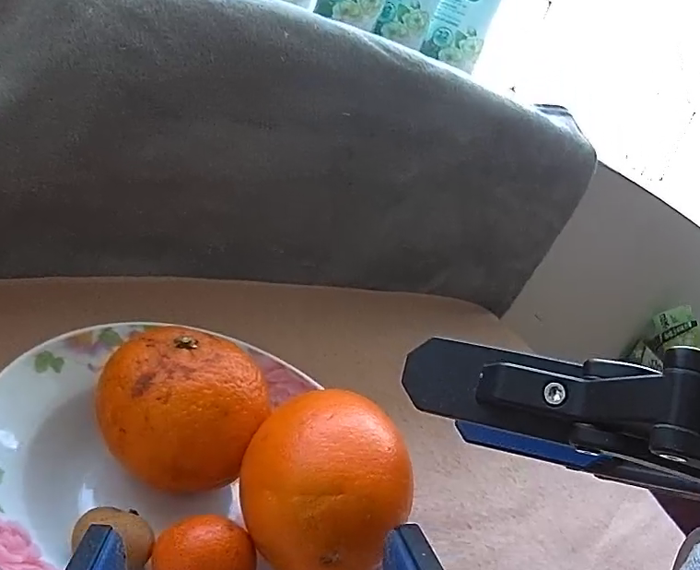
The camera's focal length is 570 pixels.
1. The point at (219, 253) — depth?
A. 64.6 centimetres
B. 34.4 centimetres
B. 34.4 centimetres
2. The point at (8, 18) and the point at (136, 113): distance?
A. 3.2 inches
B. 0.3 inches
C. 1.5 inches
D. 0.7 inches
A. 3.2 inches
